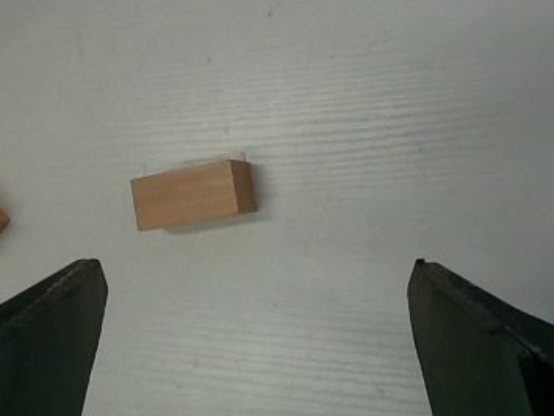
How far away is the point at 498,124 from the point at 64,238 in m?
0.21

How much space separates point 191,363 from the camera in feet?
0.97

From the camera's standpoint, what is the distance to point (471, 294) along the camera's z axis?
0.12m

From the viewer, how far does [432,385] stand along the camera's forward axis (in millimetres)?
131

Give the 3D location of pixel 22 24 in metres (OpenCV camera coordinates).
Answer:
(-0.136, -0.099, 0.321)

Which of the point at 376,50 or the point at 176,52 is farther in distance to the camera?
the point at 176,52

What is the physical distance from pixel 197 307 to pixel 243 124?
89mm

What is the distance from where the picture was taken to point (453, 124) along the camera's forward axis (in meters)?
0.26

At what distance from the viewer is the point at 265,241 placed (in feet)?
0.94

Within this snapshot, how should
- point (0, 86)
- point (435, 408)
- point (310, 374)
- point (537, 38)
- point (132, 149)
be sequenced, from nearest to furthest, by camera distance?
point (435, 408)
point (537, 38)
point (310, 374)
point (132, 149)
point (0, 86)

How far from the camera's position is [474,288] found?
12.2 cm

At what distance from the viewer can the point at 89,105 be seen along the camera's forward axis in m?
0.31

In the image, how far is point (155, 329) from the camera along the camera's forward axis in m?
0.30

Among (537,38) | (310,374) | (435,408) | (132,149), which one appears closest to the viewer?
(435,408)

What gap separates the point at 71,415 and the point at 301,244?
0.548ft

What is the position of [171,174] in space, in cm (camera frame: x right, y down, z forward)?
(-4.7, -1.5, 27.2)

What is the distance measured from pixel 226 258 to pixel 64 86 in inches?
4.90

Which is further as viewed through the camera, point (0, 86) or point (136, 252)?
point (0, 86)

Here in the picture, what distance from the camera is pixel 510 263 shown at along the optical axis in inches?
10.07

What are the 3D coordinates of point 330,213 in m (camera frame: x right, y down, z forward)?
(0.024, 0.002, 0.276)

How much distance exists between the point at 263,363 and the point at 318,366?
26 mm

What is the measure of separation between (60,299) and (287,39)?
195 mm

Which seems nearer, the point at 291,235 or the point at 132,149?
the point at 291,235
